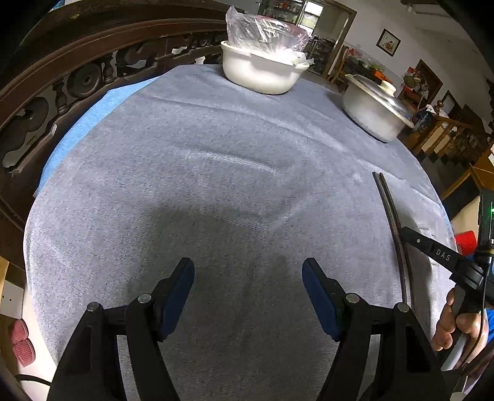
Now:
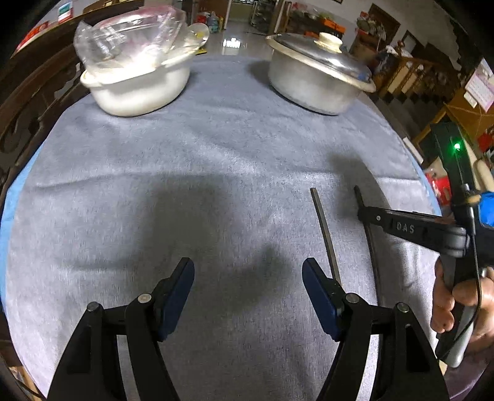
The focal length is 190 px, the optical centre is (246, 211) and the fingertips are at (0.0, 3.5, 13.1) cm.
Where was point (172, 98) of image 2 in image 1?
[283, 92]
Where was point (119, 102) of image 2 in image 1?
[253, 75]
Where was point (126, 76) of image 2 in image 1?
[272, 59]
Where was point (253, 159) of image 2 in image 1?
[341, 142]
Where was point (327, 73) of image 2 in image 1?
[386, 107]
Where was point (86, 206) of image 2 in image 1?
[221, 122]
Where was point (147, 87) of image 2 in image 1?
[277, 74]
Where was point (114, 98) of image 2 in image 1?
[253, 70]
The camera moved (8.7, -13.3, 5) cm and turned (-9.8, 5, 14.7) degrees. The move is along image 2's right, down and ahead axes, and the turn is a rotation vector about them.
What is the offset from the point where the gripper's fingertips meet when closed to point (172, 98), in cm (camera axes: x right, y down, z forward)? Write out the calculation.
Same point in image 1: (283, 92)
Lens distortion: too large to triangulate
Depth by eye ≈ 22.7 cm
Right of the camera ≈ -10.8 cm
Down from the camera ≈ -16.6 cm
Offset = (right, down, depth) − fingertips = (-10.8, -16.6, 22.7) − (0.0, 3.5, 13.1) = (-10.8, -20.1, 9.6) cm
Would the fingertips close on that exact spot? no
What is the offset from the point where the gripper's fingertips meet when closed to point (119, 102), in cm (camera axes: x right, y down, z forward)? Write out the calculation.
Same point in image 1: (253, 75)
Lens distortion: too large to triangulate
Depth by eye ≈ 17.5 cm
Right of the camera ≈ -16.6 cm
Down from the camera ≈ -14.3 cm
Offset = (right, down, depth) − fingertips = (-16.6, -14.3, 17.5) − (0.0, 3.5, 13.1) = (-16.6, -17.8, 4.4) cm
Would the fingertips close on that exact spot? no
